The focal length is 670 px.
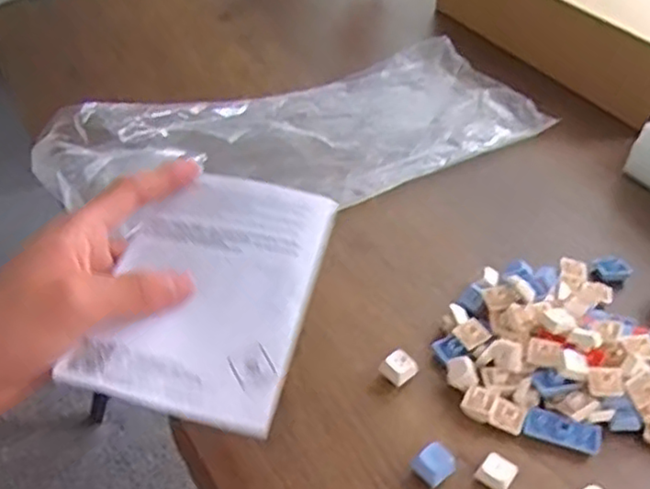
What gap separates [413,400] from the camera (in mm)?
410

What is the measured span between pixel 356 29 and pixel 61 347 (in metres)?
0.734

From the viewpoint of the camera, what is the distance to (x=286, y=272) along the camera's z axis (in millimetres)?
345

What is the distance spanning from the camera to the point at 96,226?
335mm

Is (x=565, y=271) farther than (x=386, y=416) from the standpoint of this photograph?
Yes

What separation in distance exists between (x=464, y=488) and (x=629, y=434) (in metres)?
0.112

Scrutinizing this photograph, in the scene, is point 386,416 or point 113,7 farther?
point 113,7

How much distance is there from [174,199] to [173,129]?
0.241 meters

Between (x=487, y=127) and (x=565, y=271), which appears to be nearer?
(x=565, y=271)

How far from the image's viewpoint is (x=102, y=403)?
3.951ft

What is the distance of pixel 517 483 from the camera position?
0.367 m

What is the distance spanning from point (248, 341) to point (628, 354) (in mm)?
241

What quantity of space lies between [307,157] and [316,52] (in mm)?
343

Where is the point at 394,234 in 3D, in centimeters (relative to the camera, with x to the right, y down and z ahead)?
(5.5, -0.8, 52.6)

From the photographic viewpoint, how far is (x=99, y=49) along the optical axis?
2.495 ft

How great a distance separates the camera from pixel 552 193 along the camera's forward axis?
1.913ft

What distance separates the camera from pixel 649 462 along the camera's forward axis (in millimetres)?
386

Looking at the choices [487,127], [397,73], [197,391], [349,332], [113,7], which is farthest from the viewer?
[113,7]

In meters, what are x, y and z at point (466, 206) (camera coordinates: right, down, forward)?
(0.120, -0.032, 0.563)

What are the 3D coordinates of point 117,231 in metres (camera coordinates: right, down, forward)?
(-0.109, -0.007, 0.350)

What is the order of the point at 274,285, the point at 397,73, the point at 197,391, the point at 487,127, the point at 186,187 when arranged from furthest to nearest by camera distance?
the point at 397,73 > the point at 487,127 > the point at 186,187 > the point at 274,285 > the point at 197,391

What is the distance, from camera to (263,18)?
0.829 metres

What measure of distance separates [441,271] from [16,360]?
1.019ft
